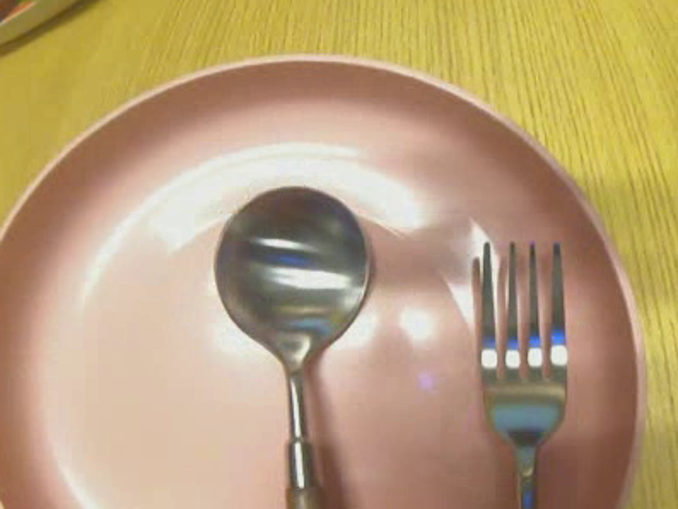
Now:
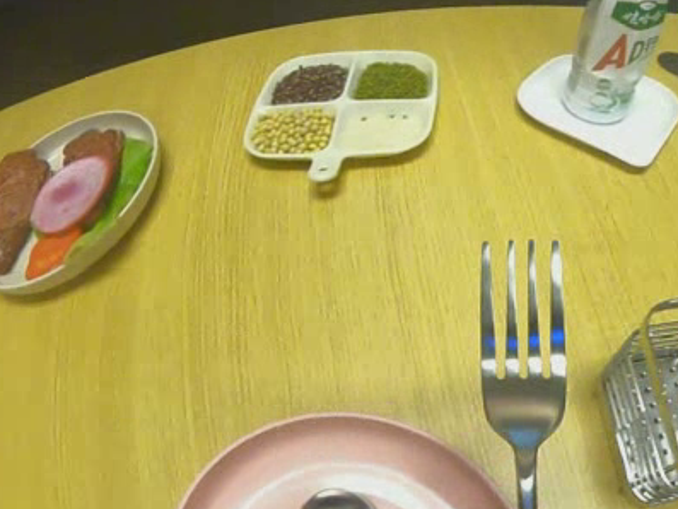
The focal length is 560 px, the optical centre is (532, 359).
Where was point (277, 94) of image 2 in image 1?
out of view
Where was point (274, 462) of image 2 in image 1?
[200, 166]
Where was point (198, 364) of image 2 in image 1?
[150, 75]
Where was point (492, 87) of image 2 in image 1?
out of view
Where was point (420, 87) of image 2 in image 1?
out of view
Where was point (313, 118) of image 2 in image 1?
out of view
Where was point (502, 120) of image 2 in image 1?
out of view
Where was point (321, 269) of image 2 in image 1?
out of view
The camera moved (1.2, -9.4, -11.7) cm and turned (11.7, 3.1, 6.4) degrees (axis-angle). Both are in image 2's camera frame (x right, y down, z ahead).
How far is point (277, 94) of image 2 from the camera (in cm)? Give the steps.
Match in image 1: out of view, so can't triangulate
Depth by eye ≈ 41.4 cm
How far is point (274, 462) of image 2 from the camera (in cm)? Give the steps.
Match in image 1: (200, 166)
Lens distortion: too large to triangulate
Depth by eye ≈ 27.9 cm
